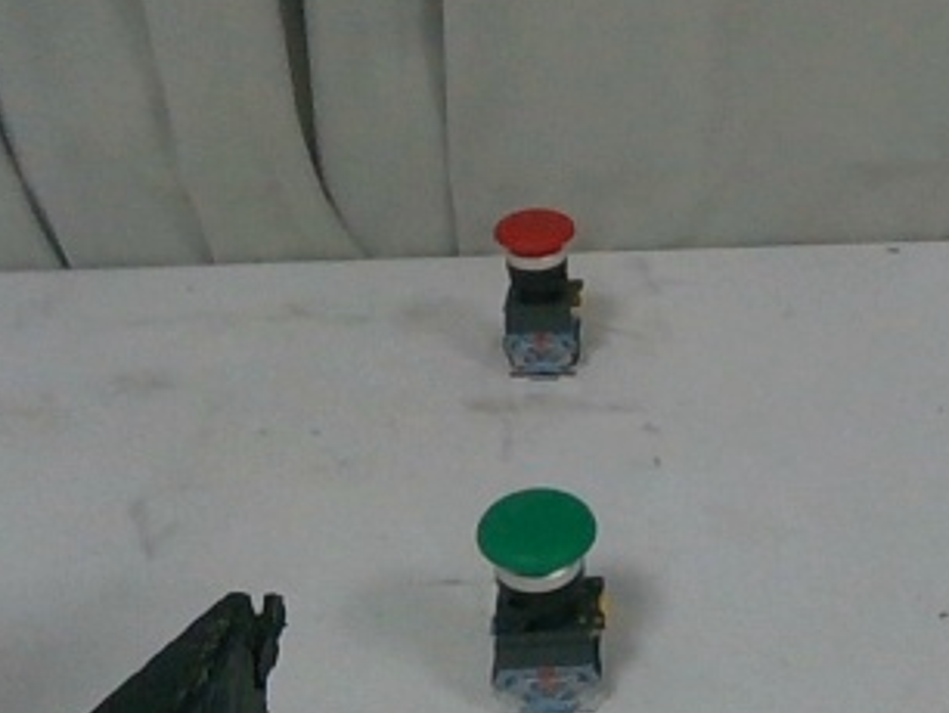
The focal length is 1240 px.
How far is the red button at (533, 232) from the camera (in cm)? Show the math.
Actual span ≈ 3.6 cm
Opposite edges: (494, 232), (572, 232)
Span in pixels = 572 − 494 = 78 px
Distance = focal length × actual span / span in pixels = 1240 × 3.6 / 78 = 57.2 cm
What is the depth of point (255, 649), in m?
0.098
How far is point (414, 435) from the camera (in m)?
0.564
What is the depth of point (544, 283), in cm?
57.8
